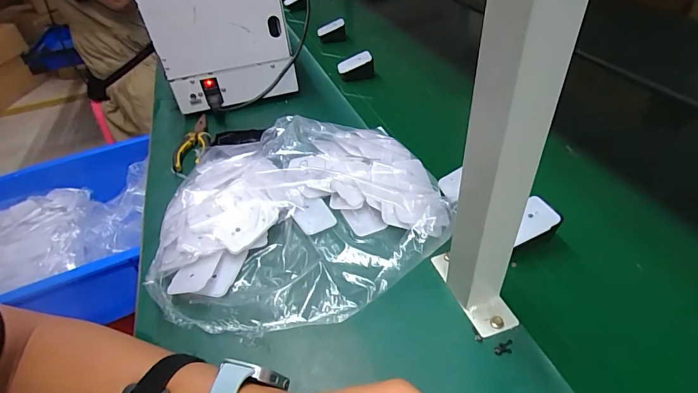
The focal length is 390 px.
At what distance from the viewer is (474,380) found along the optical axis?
328 mm

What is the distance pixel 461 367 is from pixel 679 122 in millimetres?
611

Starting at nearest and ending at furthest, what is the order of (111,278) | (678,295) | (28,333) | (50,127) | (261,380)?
(261,380), (28,333), (678,295), (111,278), (50,127)

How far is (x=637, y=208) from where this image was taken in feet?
1.470

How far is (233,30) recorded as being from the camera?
633mm

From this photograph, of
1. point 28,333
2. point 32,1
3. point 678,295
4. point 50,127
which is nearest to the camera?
point 28,333

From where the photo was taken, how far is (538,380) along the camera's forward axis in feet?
1.054

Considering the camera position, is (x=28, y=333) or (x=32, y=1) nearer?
(x=28, y=333)

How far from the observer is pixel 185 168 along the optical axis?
1.887 feet

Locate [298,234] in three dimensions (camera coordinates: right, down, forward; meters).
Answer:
(-0.060, 0.045, 0.464)

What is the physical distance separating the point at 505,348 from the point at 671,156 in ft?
1.823

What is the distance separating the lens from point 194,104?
0.688 m

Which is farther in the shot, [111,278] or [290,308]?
[111,278]

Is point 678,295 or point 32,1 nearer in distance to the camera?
point 678,295

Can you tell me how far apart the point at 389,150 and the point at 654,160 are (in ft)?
1.660

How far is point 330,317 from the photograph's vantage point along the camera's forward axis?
0.375 meters

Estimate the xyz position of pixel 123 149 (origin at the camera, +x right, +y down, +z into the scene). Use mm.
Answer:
(-495, -102, 862)

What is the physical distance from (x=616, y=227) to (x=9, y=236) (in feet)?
3.203

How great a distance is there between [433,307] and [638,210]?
275 mm

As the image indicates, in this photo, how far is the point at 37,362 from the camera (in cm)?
29.4

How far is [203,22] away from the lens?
610mm

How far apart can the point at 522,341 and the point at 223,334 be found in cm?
27.5

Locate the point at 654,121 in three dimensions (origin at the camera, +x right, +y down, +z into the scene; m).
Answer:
(0.526, -0.129, 0.674)
